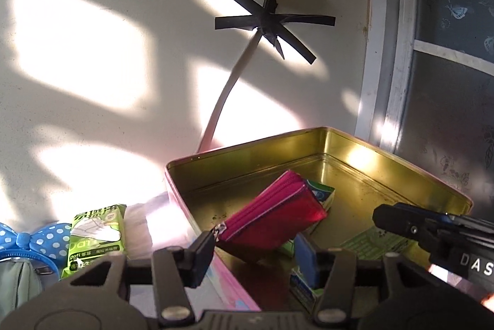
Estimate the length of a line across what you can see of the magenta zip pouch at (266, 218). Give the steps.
Physical size ~ 9.3 cm
Endpoints: (221, 248), (311, 190)
Size in pixels = sqrt((311 - 221)**2 + (248 - 190)**2) = 107 px
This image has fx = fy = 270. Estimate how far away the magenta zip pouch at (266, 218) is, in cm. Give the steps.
Depth = focal length * physical size / size in pixels = 270 * 9.3 / 107 = 23.5 cm
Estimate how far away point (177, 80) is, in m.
0.34
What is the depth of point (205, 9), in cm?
30.7
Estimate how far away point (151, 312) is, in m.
0.21
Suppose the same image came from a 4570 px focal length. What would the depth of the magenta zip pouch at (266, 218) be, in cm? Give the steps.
Depth = focal length * physical size / size in pixels = 4570 * 9.3 / 107 = 397.2 cm
